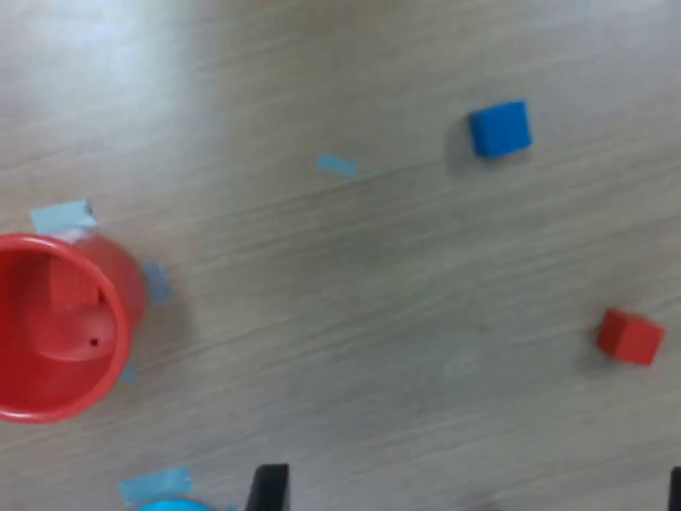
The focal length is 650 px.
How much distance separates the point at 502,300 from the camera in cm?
41.0

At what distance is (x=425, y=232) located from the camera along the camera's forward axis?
397 millimetres

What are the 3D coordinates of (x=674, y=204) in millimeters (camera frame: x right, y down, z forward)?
(206, -32, 405)

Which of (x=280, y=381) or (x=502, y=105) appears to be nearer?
(x=502, y=105)

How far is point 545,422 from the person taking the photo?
430mm

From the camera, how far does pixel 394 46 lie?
14.63 inches

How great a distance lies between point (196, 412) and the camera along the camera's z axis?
410mm

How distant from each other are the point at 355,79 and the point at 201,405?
0.721ft

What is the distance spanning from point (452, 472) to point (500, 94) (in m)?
0.244

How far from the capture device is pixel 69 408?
0.325 m

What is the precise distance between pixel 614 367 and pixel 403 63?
0.237 metres

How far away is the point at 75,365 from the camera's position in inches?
15.07

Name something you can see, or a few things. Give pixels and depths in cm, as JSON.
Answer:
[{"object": "red cup", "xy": [57, 325], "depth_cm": 38.5}]

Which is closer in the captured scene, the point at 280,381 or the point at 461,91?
the point at 461,91

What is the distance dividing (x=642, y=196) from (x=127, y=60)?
1.029ft

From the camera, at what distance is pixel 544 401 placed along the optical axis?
1.402 feet

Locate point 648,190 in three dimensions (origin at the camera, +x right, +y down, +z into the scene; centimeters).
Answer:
(18.9, -4.1, 40.2)
